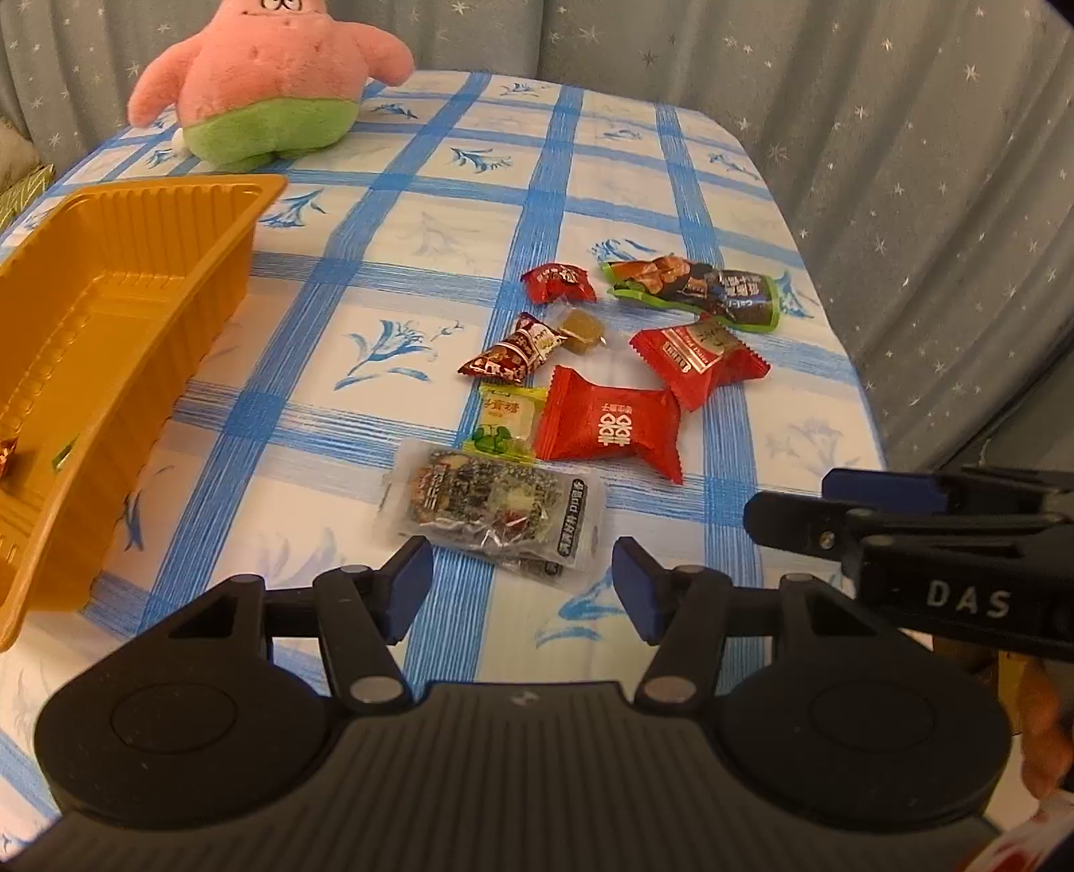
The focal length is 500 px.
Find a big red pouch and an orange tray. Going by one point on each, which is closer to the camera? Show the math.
Big red pouch: at (587, 419), depth ≈ 21.2 cm
Orange tray: at (125, 286), depth ≈ 25.6 cm
Compare the depths: 21.2 < 25.6
Answer: big red pouch
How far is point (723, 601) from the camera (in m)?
0.082
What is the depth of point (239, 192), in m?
0.228
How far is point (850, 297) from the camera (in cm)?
75.3
